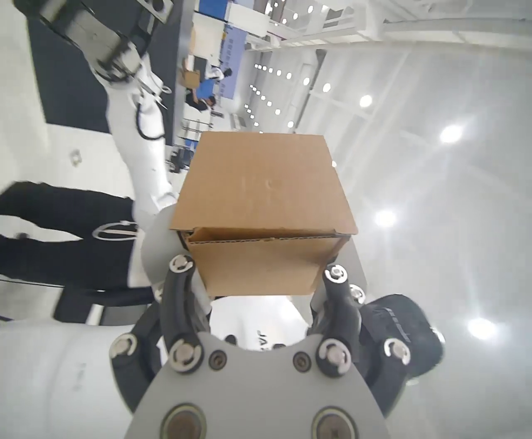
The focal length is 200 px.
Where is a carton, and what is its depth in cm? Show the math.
Position in the image: (262, 208)
Opposite edges: (173, 214), (352, 214)
Span in pixels = 352 - 173 = 179 px
True span ≈ 8.5 cm
Distance = focal length · true span / span in pixels = 200 · 8.5 / 179 = 9.5 cm
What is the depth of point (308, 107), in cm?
749.7
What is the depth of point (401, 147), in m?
5.24
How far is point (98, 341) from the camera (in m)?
0.32
